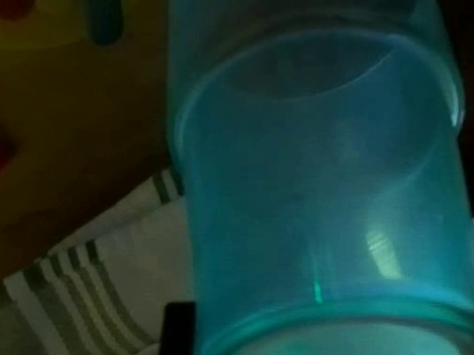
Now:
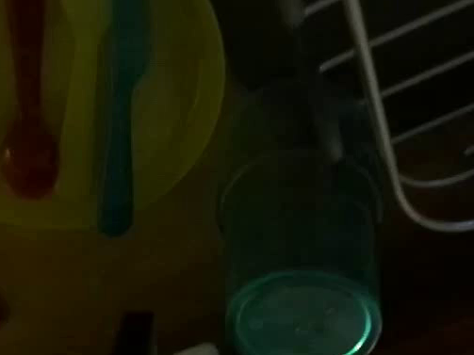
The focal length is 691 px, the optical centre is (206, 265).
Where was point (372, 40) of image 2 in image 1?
out of view
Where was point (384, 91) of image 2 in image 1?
out of view
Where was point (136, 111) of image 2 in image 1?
out of view
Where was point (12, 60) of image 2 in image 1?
out of view
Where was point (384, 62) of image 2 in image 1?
out of view
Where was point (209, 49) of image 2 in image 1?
out of view
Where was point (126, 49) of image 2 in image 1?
out of view
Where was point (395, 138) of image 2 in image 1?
out of view
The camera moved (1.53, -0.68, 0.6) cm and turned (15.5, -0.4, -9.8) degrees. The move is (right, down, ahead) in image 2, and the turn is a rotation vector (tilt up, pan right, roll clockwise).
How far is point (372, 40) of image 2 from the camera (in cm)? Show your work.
In image 1: out of view, so can't triangulate
Depth by eye ≈ 35.4 cm
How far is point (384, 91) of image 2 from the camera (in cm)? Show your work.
In image 1: out of view, so can't triangulate
Depth by eye ≈ 37.4 cm
